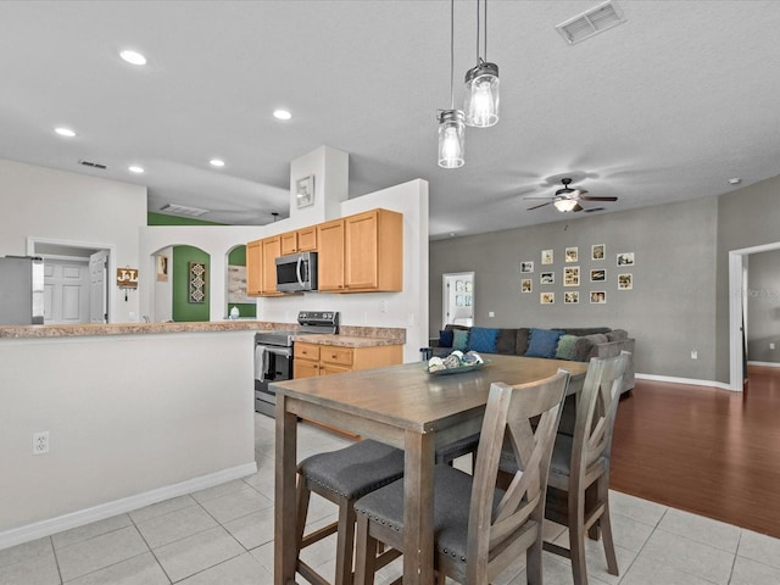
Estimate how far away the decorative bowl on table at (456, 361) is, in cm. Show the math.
Endpoints: (426, 367), (484, 360)
True size ≈ 27.4 cm
Apparent size = √((484 − 426)² + (367 − 360)²) = 58 px
Focal length ≈ 410 px
Distance = focal length × true size ÷ apparent size = 410 × 27.4 ÷ 58 = 193.7 cm
